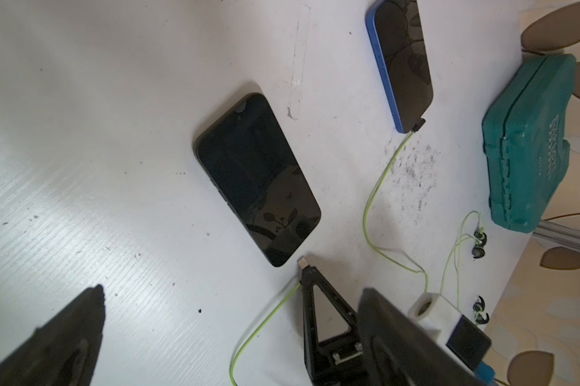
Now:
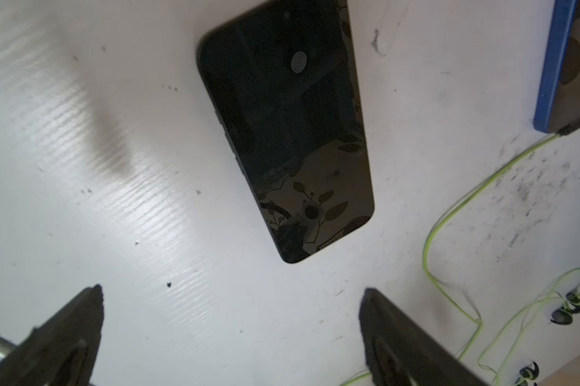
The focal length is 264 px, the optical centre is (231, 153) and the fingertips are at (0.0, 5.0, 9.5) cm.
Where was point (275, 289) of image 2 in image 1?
[274, 291]
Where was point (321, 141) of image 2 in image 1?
[273, 174]
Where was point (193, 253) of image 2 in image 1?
[212, 280]
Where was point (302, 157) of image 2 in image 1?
[265, 190]
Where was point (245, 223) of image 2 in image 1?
[242, 247]
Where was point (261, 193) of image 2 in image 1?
[247, 223]
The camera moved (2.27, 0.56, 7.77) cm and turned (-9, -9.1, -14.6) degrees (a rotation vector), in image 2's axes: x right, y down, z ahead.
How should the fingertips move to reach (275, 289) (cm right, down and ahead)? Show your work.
In image 1: (274, 291)
Lens distortion: small
With the camera's turn undone = (274, 291) rotated by (9, 9.1, 14.6) degrees = (283, 256)
Disparity in y = 256 − 289 = -33 px
Pixels from centre = 256 − 153 = 103 px
Depth = (focal length × move down − pixels from centre × move ahead) ÷ disparity = (264 × 0.56 − 103 × 7.77) ÷ (-33) = (147.84 − 800.31) ÷ (-33) = -652.47 ÷ (-33) = 19.8 cm
Right of the camera ≈ 3.4 cm
Down from the camera ≈ 9.6 cm
Offset = (right, down, depth) − fingertips = (3.4, 9.6, 19.8) − (0.0, 5.0, 9.5) = (3.4, 4.6, 10.3) cm
If I closed now, would that point be between the fingertips? no
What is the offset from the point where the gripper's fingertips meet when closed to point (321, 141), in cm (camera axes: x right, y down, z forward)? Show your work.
In image 1: (273, 174)
Lens distortion: small, but non-square pixels can throw off triangulation
Depth by eye ≈ 14.4 cm
Right of the camera = (x − centre x) × depth ÷ focal length = (321 − 231) × 14.4 ÷ 264 = 4.9 cm
Down from the camera = (y − centre y) × depth ÷ focal length = (141 − 153) × 14.4 ÷ 264 = -0.7 cm
Offset = (right, down, depth) − fingertips = (4.9, -0.7, 14.4) − (0.0, 5.0, 9.5) = (4.9, -5.7, 4.9) cm
If I closed now, would that point be between the fingertips? no
